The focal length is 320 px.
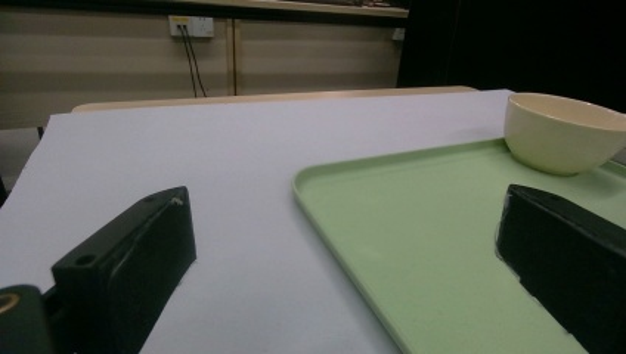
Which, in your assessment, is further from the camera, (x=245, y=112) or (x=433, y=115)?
(x=433, y=115)

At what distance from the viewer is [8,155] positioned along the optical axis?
118.3 cm

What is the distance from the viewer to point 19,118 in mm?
1301

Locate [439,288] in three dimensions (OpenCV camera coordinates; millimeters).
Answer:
(81, 71, 204)

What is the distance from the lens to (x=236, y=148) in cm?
35.0

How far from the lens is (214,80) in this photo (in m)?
1.53

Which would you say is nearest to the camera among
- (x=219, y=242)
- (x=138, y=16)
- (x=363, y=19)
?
(x=219, y=242)

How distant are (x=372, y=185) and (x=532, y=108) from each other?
0.26 metres

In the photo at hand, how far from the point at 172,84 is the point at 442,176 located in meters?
1.45

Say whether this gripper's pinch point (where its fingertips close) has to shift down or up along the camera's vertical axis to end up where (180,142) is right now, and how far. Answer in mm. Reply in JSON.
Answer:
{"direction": "up", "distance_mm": 46}

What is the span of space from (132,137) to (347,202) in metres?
0.25

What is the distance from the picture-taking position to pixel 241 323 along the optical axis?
6.89 inches

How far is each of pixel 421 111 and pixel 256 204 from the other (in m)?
0.35

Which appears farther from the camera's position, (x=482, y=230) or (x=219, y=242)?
(x=482, y=230)

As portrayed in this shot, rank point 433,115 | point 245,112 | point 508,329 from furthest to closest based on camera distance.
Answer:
point 433,115
point 245,112
point 508,329

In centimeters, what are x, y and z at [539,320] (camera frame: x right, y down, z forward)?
(13.5, 8.6, 18.9)

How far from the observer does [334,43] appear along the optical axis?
1.67m

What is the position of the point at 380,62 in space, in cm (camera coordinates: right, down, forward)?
(38.3, -65.6, 182.9)

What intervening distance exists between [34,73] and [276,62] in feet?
3.26

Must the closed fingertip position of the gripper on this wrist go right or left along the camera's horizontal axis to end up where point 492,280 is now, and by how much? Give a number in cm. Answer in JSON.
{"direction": "right", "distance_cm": 11.0}

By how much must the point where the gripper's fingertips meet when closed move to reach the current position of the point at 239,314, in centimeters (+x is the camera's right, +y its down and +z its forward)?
(-5.1, 7.0, 6.6)

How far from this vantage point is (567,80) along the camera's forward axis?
935 mm

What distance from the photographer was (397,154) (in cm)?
33.7

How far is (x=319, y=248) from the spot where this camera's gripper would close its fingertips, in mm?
125

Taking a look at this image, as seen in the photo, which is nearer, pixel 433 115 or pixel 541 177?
pixel 541 177

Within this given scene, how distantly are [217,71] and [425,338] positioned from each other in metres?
1.55

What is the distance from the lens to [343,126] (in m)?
0.43
